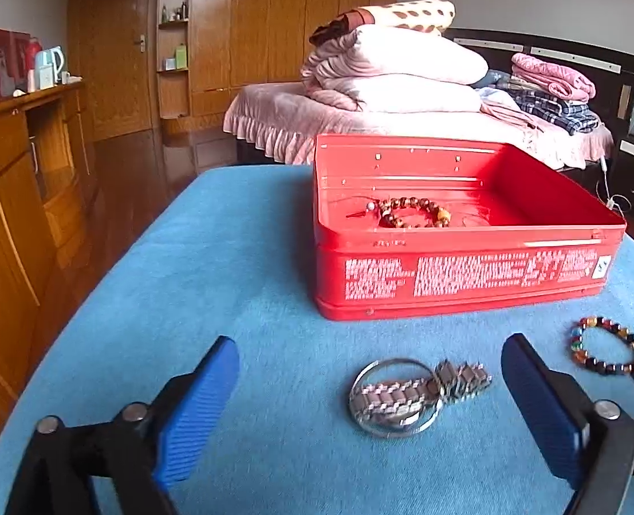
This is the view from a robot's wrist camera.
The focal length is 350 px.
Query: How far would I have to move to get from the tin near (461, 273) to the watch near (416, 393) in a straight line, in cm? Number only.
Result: 8.3
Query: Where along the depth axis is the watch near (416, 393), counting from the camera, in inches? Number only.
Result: 6.5
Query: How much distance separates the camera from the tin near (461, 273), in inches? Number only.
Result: 8.1
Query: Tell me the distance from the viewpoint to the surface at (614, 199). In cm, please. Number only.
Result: 152.2
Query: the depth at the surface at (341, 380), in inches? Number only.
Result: 7.3
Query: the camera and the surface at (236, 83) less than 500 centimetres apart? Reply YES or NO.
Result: YES
